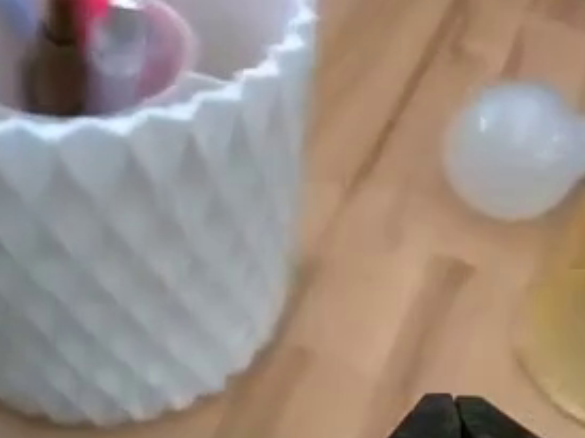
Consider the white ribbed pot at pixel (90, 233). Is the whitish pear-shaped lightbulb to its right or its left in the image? right
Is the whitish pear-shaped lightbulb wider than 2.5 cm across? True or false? true
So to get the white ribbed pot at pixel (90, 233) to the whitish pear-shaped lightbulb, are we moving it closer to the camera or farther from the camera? farther
